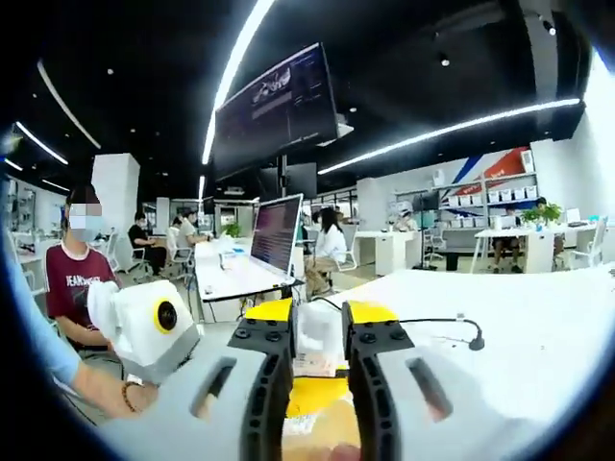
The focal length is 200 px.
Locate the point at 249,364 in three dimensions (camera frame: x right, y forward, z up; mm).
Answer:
(-22, 50, -49)

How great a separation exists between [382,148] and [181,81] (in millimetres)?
3960

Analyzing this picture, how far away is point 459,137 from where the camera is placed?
349.1 centimetres

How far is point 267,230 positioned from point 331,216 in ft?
5.736

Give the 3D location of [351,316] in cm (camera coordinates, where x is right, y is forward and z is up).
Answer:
(1.6, 8.6, -4.8)

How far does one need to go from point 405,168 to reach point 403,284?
5.389 metres

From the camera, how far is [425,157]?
465.2cm

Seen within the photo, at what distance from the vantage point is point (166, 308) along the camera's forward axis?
0.102 m

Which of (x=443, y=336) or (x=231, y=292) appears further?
(x=231, y=292)

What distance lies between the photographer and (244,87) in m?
0.693

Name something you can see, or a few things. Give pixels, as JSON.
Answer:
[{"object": "cable", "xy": [437, 320]}]

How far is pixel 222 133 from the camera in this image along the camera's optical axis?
2.584 feet

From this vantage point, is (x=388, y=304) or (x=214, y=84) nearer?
(x=388, y=304)

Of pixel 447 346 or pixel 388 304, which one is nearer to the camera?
pixel 447 346

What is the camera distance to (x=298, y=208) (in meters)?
0.579

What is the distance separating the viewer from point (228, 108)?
76.1 cm

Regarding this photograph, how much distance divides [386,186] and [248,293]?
19.189 ft

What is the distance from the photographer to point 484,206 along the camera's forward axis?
136.76 inches
